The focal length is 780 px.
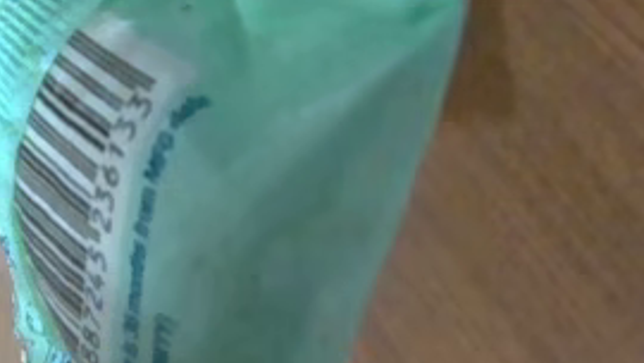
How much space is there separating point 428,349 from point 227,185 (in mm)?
230

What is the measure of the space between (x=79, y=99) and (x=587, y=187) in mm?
226

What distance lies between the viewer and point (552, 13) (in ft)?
0.894

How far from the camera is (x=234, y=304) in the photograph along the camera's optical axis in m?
0.063

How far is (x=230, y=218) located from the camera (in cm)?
6.2

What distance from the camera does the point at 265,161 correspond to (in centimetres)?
6.2

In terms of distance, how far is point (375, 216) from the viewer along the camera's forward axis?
70 millimetres

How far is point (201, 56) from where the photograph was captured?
2.50 inches

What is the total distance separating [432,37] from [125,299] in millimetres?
34

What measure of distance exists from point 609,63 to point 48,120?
0.761 feet

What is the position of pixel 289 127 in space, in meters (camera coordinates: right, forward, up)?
(-0.003, 0.062, 0.004)

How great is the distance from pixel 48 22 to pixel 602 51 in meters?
0.230

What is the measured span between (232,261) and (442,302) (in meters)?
0.225

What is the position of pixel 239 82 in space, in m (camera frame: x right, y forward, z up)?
(-0.007, 0.063, 0.008)

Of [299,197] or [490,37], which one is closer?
[299,197]

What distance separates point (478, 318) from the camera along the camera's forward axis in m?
0.276

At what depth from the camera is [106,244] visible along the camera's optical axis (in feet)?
0.208

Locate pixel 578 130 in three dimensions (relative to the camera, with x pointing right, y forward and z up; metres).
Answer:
(0.081, 0.268, 0.018)

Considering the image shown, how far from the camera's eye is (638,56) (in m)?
0.263

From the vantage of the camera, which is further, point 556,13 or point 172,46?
point 556,13
